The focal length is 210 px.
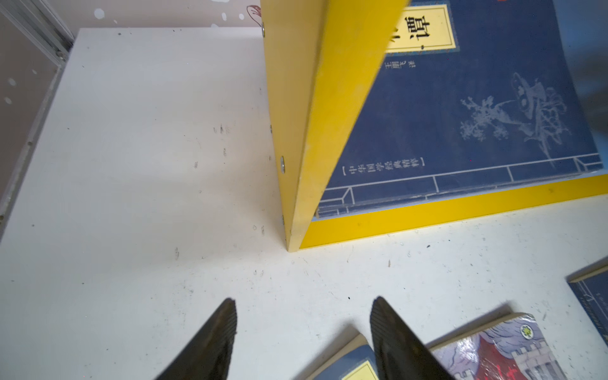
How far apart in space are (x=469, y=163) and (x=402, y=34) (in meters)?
0.085

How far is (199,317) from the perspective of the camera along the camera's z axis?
223 millimetres

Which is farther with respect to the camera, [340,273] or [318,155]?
[340,273]

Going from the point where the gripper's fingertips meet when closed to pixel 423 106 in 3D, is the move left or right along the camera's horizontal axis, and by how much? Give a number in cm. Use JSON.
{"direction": "right", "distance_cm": 7.3}

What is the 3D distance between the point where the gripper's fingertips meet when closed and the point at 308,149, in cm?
7.0

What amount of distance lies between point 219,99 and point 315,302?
30.0 cm

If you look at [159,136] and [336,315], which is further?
[159,136]

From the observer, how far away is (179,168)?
0.930 ft

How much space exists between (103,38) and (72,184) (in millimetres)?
254

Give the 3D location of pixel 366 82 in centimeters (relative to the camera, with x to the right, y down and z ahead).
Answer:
(1.2, -1.9, 4.1)

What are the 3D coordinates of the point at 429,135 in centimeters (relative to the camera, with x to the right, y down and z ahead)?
(7.4, -2.7, 12.5)

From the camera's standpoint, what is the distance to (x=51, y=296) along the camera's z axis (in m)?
0.219

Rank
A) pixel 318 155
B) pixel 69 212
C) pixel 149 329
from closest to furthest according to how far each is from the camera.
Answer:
pixel 318 155, pixel 149 329, pixel 69 212

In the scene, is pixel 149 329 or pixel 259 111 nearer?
pixel 149 329

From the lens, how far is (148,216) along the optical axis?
0.844ft

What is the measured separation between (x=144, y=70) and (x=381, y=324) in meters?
0.443

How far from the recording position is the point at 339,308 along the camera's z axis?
23.7 cm

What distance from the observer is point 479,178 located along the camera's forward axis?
121 mm

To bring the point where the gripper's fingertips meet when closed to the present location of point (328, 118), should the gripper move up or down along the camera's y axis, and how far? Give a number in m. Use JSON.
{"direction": "up", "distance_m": 0.065}

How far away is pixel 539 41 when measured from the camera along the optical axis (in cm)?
14.1

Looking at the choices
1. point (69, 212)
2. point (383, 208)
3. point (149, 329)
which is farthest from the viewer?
point (69, 212)

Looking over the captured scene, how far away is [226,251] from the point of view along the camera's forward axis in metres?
0.249

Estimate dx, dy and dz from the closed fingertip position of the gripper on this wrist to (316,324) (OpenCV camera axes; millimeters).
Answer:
(16, 89, 136)

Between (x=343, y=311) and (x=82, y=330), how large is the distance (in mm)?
264

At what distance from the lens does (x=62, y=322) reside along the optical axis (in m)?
0.212

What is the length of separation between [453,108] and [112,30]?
523 mm

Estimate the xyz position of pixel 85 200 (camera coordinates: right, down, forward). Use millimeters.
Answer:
(-263, 17, 258)
